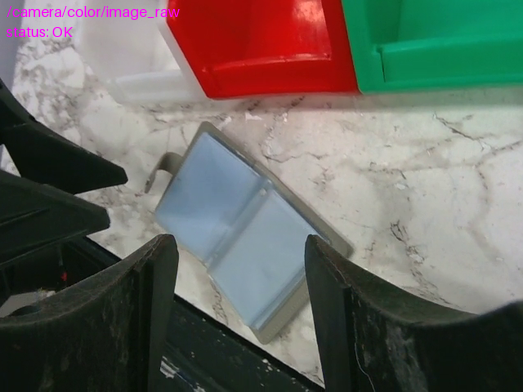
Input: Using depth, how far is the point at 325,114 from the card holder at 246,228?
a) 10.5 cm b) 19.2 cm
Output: a
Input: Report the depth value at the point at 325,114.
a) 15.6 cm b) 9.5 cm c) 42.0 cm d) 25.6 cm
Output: d
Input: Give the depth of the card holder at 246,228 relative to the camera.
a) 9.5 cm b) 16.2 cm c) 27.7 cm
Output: c
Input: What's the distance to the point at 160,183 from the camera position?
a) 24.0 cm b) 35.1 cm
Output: b
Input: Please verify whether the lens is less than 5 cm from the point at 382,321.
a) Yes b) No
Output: b
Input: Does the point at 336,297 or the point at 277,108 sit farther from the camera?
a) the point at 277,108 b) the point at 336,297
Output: a
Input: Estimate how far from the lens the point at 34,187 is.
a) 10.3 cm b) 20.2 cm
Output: b
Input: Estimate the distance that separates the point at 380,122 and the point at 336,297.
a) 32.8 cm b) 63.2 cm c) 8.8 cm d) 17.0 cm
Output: d
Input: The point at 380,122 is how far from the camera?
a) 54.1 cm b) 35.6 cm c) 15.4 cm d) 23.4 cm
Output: d
